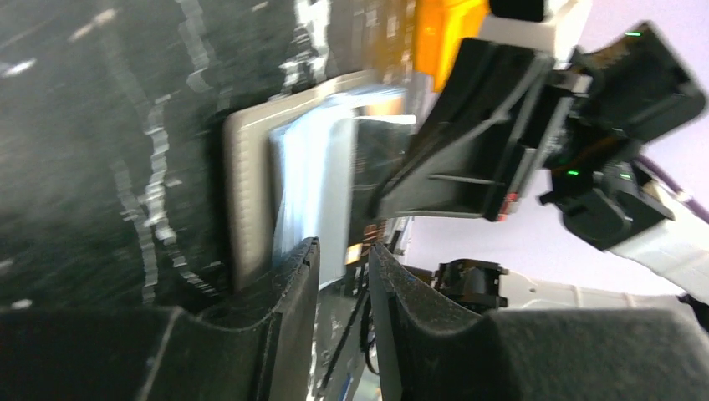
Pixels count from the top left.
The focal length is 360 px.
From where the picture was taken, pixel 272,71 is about five inches away.
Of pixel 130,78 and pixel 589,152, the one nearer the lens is pixel 130,78.
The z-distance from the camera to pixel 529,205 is twenty-seven inches.
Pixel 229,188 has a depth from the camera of four inches.
